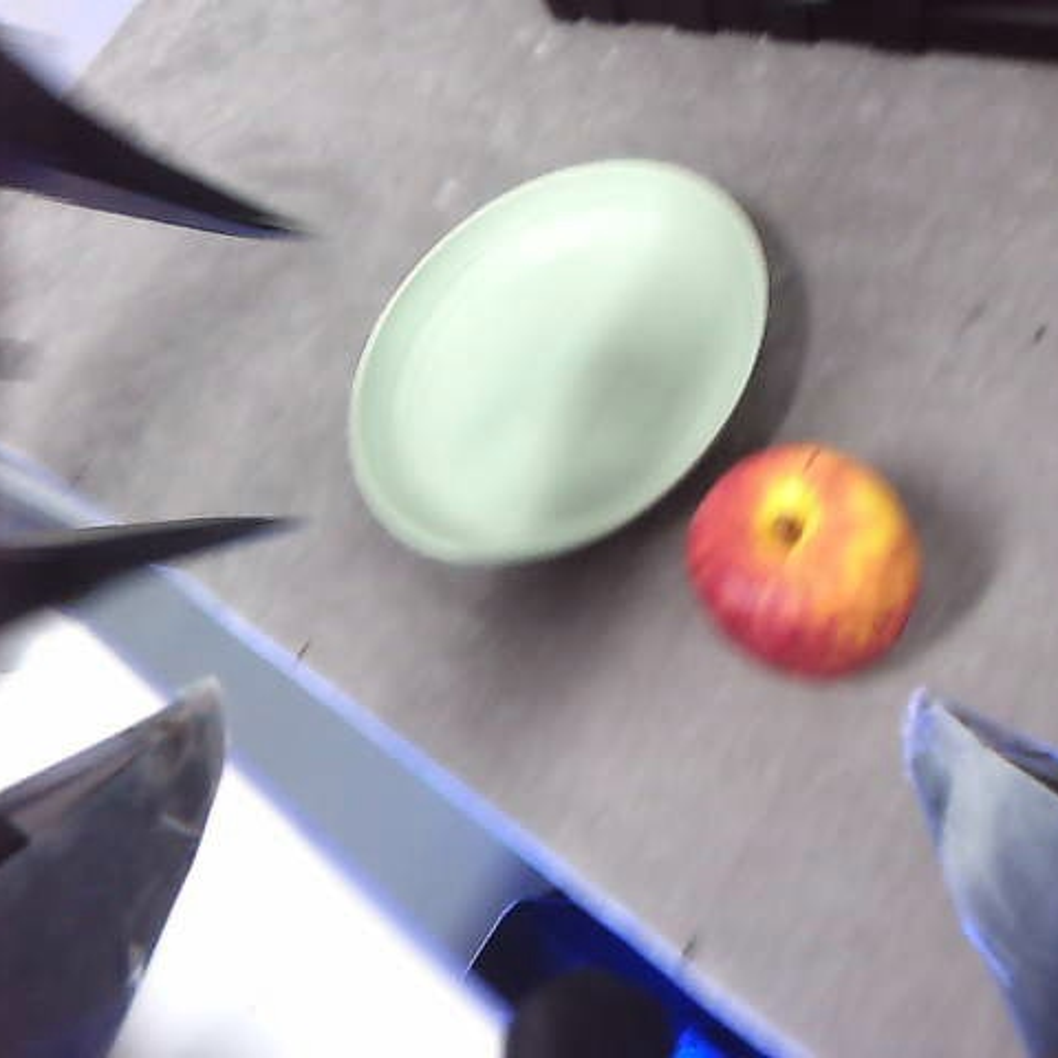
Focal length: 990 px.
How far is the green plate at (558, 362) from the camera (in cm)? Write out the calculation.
True span ≈ 20.9 cm
Edge pixels: (389, 530), (726, 193)
Span in pixels = √((726 - 389)² + (530 - 193)²) = 477 px
Distance from the camera = focal length · true span / span in pixels = 990 · 20.9 / 477 = 43.4 cm
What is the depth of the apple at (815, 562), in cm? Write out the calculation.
True span ≈ 7.2 cm
Edge pixels: (700, 505), (909, 609)
Span in pixels = √((909 - 700)² + (609 - 505)²) = 233 px
Distance from the camera = focal length · true span / span in pixels = 990 · 7.2 / 233 = 30.6 cm
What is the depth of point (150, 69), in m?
0.76
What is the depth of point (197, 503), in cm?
52.8
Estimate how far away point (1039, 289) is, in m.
0.37
